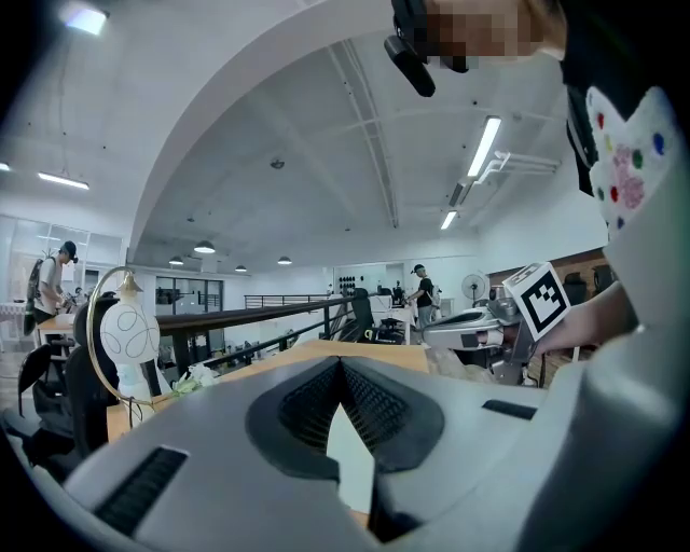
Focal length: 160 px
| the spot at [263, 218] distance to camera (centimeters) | 480.2 |
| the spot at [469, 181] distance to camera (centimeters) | 222.3 |
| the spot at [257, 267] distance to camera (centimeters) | 676.3 |
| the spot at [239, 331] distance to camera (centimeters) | 759.5 |
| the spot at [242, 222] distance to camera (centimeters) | 484.4 |
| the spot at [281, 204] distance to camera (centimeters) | 419.6 |
